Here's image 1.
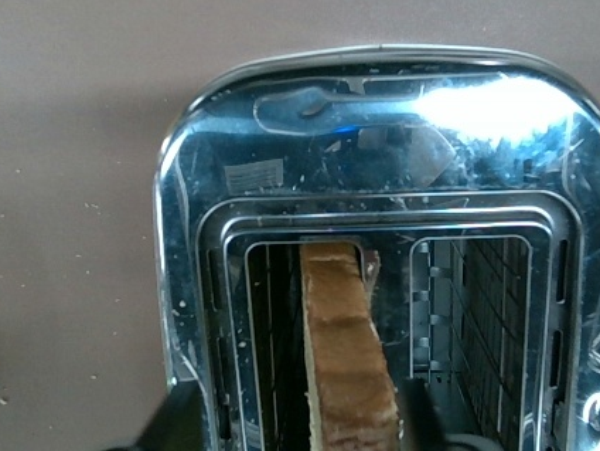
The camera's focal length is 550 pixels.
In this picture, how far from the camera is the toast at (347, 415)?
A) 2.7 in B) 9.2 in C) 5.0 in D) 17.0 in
C
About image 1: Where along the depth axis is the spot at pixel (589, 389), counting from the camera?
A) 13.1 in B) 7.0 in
B
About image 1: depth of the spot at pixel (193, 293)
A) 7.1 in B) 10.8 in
A
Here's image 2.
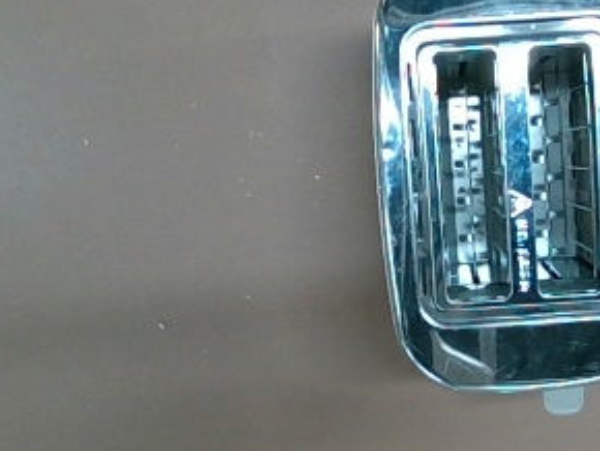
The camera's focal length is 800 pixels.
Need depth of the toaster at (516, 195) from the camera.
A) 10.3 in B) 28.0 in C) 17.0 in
C
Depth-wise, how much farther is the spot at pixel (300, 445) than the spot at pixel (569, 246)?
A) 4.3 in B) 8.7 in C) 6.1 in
C
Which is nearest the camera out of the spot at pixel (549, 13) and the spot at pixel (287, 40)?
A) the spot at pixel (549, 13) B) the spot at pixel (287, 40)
A
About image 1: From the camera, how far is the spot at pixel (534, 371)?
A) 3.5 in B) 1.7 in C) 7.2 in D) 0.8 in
C
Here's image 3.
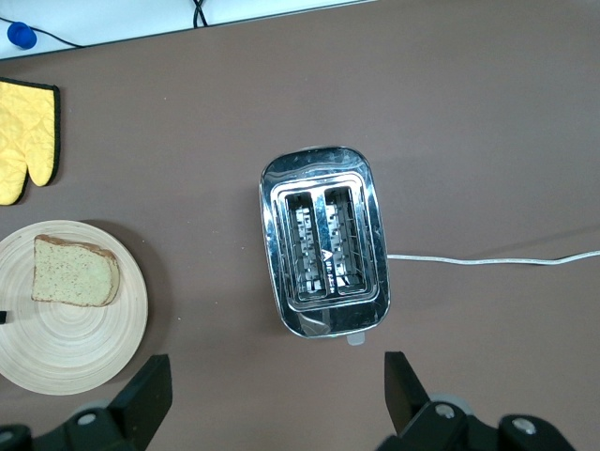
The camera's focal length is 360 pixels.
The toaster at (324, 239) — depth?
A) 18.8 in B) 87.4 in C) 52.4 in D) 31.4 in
A
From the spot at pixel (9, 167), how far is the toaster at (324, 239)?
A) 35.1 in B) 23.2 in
B
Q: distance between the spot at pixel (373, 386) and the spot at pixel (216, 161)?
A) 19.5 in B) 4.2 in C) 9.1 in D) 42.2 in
A
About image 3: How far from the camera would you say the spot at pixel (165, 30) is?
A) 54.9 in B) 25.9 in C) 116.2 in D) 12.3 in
B
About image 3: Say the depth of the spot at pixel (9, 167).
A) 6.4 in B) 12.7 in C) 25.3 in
C
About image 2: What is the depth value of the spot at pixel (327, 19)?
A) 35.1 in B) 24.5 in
B
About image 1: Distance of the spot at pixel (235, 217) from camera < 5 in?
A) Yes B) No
B
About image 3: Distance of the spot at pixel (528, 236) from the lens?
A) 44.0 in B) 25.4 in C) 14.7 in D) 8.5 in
B
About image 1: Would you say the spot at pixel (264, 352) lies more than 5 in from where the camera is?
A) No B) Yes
B
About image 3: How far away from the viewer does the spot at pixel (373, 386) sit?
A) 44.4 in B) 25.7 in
B
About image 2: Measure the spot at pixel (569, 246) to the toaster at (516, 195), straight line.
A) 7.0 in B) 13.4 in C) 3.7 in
C
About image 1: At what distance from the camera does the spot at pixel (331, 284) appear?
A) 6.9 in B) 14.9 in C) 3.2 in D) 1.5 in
A
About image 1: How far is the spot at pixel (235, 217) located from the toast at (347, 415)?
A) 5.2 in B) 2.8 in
B
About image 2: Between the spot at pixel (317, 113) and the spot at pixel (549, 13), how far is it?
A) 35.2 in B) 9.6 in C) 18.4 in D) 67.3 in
B
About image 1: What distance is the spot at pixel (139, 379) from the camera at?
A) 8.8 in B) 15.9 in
B
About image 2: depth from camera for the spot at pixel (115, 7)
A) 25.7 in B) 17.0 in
A
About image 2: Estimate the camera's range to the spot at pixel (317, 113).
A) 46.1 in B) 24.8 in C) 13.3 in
B
